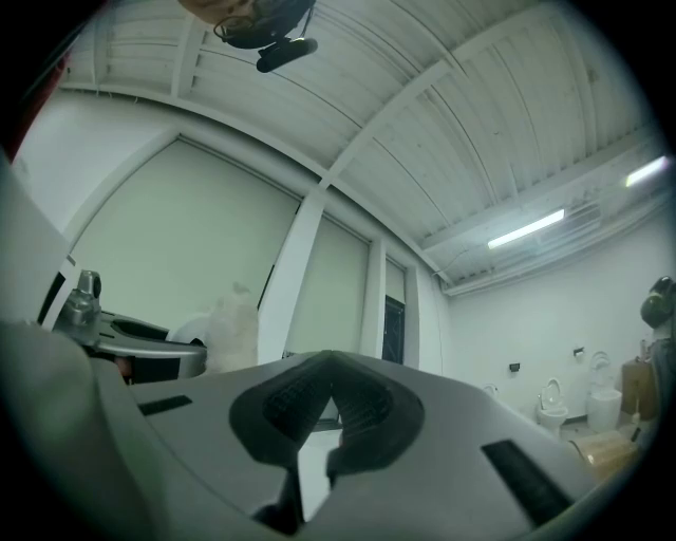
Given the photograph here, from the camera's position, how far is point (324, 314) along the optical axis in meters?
1.36

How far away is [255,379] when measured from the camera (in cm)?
6.4

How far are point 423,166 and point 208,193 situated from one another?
203.8 centimetres

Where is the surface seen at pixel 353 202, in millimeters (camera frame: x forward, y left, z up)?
(1829, -209, 848)

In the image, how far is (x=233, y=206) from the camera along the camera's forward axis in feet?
3.80

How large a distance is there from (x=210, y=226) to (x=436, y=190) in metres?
2.26

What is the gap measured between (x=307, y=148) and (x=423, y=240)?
1996mm

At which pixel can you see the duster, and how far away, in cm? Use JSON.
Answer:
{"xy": [230, 328], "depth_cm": 13.3}

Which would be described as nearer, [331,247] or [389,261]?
[331,247]

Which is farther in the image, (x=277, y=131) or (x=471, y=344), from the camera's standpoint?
(x=471, y=344)

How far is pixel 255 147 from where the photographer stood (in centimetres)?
121.2

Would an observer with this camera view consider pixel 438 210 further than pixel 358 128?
Yes

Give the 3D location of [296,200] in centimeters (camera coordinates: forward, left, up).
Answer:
(159.0, 42.3, 77.1)

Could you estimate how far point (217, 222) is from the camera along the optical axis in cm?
103.8

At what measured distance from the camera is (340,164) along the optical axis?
1355mm

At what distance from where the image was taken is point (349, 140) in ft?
4.19

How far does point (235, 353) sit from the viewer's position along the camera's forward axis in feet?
0.41

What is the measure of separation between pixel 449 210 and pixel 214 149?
275.5 cm
